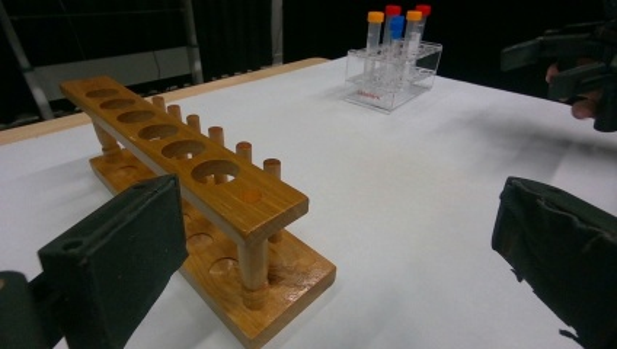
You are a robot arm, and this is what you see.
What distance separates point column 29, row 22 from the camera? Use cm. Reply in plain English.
In this image, the depth of point column 29, row 22 is roughly 149.3 cm.

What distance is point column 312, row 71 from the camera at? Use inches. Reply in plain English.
In this image, the depth of point column 312, row 71 is roughly 24.0 in.

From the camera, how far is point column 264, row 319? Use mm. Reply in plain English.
Point column 264, row 319 is at a depth of 164 mm.

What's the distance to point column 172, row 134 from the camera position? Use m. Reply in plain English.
The depth of point column 172, row 134 is 0.194 m.

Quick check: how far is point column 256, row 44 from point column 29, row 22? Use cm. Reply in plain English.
Going straight from point column 256, row 44 to point column 29, row 22 covers 146.2 cm.

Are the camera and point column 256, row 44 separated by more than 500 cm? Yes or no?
No

